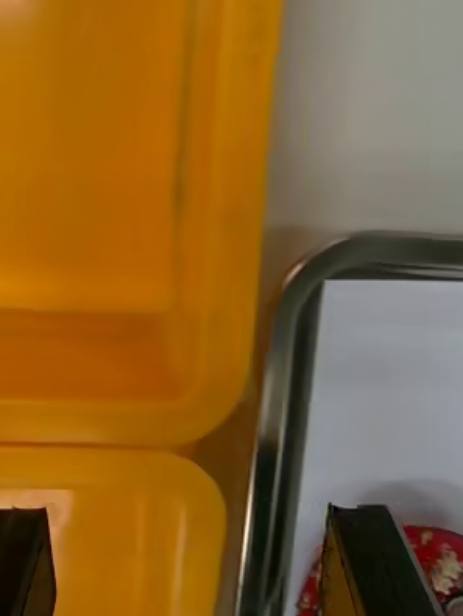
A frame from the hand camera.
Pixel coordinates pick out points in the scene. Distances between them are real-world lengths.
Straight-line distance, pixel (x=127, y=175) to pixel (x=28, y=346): 7 centimetres.
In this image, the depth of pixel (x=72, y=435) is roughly 20 centimetres.
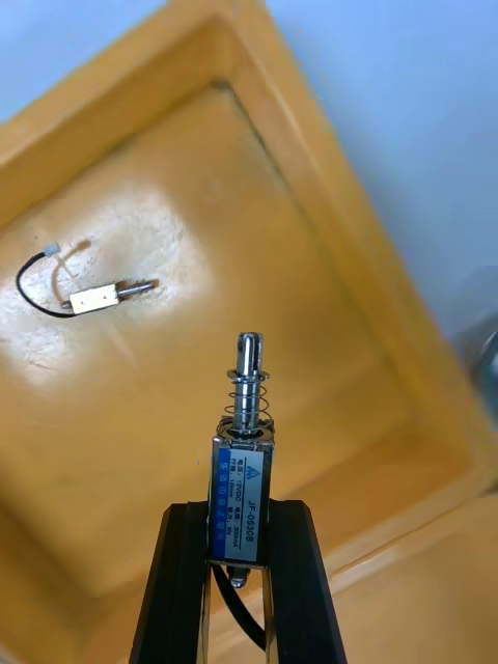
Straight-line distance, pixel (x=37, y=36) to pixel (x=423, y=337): 28 centimetres.
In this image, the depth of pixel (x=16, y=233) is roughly 26 centimetres.
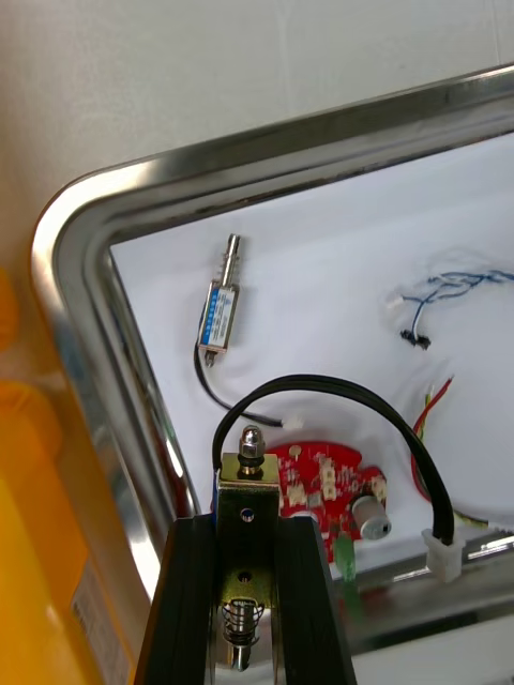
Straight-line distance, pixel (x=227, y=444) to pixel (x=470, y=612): 15 centimetres.
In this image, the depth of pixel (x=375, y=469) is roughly 21 centimetres.
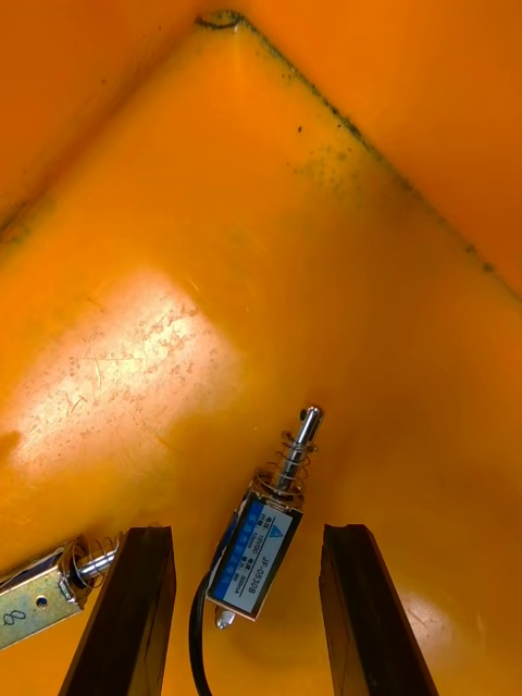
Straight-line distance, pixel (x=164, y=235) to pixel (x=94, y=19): 5 centimetres.
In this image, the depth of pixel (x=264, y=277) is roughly 11 centimetres.
